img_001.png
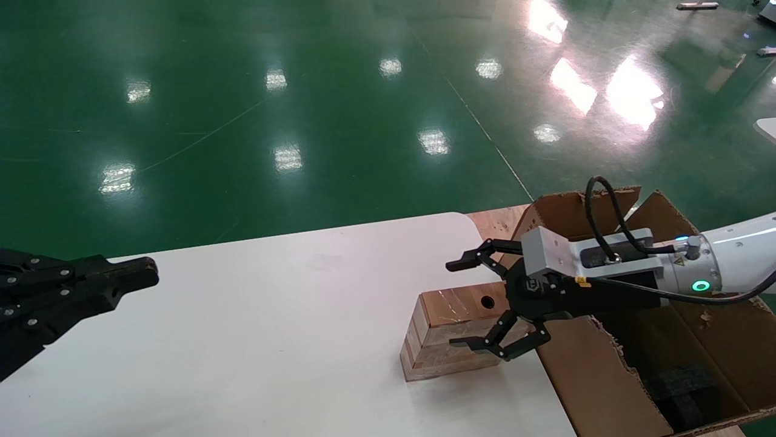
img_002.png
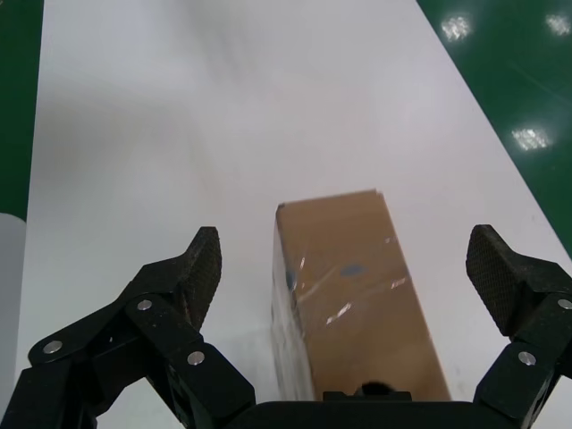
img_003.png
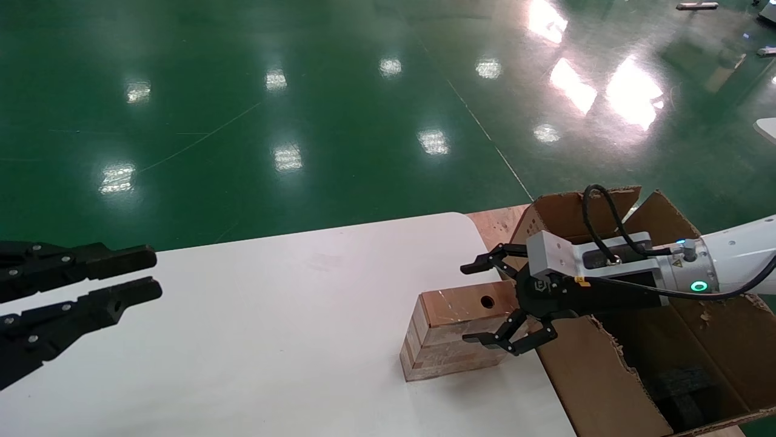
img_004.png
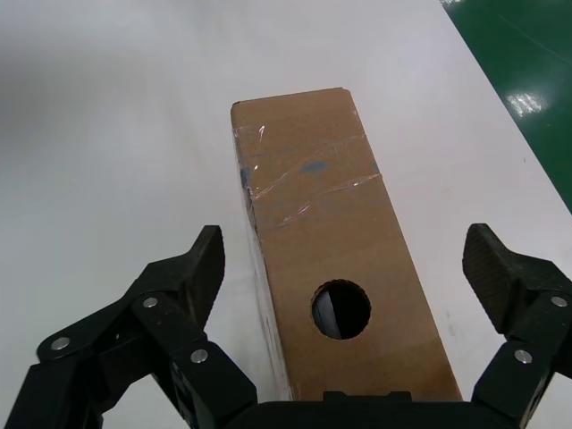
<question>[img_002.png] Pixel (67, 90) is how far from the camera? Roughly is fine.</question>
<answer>53cm</answer>
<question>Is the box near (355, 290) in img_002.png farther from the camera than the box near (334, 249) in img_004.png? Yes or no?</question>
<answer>yes</answer>
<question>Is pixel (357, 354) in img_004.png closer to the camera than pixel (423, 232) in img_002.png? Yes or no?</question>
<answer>yes</answer>
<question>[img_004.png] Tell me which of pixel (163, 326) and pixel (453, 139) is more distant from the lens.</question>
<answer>pixel (453, 139)</answer>
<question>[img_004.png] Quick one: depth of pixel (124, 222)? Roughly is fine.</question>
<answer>40cm</answer>
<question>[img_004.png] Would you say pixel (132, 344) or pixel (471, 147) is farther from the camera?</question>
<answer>pixel (471, 147)</answer>
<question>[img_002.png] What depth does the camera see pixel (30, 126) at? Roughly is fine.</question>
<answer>52cm</answer>
